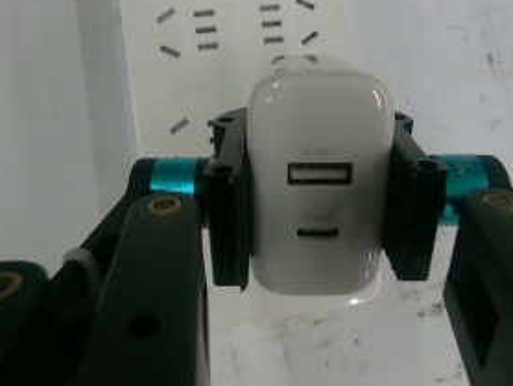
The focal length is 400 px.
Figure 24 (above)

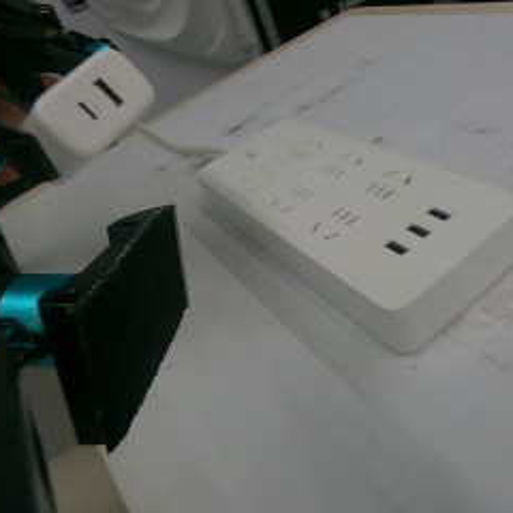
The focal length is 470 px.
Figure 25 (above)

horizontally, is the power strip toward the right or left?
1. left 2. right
2. right
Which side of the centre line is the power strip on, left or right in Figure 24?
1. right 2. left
2. left
